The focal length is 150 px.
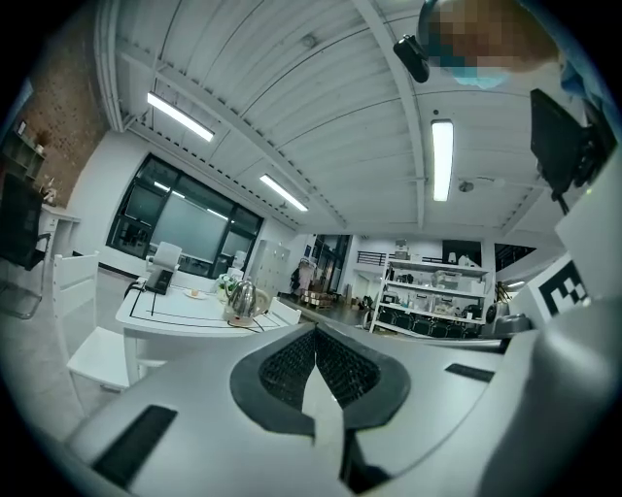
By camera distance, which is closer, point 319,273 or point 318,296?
point 318,296

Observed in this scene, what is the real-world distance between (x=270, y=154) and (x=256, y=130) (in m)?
0.423

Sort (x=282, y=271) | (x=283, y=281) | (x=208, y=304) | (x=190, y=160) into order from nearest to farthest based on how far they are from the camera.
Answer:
(x=208, y=304) → (x=190, y=160) → (x=282, y=271) → (x=283, y=281)

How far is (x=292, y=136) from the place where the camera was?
1718mm

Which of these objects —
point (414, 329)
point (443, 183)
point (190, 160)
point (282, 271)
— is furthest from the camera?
point (282, 271)

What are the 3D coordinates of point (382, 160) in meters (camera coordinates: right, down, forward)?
(0.938, -1.229, 1.712)

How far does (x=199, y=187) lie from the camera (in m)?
2.928

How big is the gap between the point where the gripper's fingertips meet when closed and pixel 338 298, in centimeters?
749.9

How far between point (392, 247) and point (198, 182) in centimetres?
797.7

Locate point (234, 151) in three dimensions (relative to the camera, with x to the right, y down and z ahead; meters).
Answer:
(-1.448, -1.811, 2.199)

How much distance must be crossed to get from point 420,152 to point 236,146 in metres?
2.740

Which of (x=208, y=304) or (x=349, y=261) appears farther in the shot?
(x=349, y=261)

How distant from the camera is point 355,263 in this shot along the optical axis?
24.149 feet

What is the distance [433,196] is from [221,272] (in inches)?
186.90

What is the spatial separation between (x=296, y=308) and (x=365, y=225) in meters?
2.932

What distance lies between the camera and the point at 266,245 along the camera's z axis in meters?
3.763

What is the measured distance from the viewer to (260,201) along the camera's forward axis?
3.906 metres

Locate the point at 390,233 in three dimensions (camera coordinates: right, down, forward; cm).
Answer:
(179.5, -39.7, 320.2)

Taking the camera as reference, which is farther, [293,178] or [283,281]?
[283,281]

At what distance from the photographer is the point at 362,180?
2.210 meters

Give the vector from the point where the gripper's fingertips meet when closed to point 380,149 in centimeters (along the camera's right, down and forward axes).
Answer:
(84.3, -133.8, 145.0)

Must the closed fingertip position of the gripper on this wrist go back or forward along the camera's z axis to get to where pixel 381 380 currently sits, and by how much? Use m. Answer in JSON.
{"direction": "back", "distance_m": 0.044}

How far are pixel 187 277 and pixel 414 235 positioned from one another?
5.346 m

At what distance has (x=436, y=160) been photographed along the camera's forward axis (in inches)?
42.99

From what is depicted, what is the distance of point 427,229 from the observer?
8.876 feet

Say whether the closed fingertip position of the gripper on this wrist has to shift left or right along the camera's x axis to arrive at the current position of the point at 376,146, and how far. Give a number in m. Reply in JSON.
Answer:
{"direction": "right", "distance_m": 0.780}

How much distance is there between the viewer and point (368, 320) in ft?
10.280
